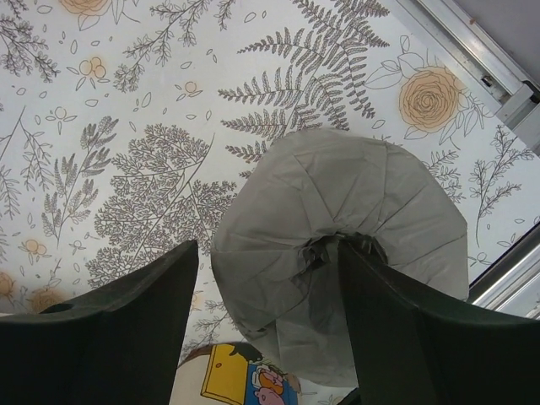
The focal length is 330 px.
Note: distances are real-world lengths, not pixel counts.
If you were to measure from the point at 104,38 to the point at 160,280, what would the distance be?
193 millimetres

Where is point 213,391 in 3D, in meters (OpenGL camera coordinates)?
(-0.038, -0.124, -0.220)

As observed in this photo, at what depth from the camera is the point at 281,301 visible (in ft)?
0.44

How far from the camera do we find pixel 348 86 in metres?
0.22

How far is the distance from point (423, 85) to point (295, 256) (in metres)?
0.16

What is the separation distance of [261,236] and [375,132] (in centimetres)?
13.7

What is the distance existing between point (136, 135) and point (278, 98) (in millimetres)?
103

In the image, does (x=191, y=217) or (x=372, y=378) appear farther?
(x=191, y=217)

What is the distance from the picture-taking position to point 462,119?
0.22 m

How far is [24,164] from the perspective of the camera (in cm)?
23.9

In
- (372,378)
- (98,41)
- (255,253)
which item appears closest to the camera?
(372,378)

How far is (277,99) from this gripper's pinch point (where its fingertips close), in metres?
0.12

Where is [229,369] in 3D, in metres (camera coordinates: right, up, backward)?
(-0.029, -0.118, -0.238)

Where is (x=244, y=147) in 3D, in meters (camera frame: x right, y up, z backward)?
(-0.018, 0.041, -0.231)

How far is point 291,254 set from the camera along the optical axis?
13.1 centimetres

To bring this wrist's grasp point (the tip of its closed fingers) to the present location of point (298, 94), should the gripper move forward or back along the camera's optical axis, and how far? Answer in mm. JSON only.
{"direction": "forward", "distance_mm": 72}

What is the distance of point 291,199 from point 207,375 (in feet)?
0.57

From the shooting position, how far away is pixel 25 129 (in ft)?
0.76

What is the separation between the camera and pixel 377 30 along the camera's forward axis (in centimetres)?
21.1

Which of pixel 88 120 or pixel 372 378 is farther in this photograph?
pixel 88 120

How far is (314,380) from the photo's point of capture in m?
0.14

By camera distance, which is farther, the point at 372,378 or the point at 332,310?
the point at 332,310

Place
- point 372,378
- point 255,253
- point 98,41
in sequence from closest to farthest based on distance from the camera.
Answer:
1. point 372,378
2. point 255,253
3. point 98,41

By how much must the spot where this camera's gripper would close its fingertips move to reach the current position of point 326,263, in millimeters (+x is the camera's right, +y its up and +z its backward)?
(27, -7, -2)

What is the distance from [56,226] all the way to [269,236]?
202 millimetres

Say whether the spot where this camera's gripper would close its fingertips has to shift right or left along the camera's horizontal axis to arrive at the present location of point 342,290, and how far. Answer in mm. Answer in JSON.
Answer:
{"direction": "right", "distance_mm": 32}

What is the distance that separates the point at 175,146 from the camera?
0.762 ft
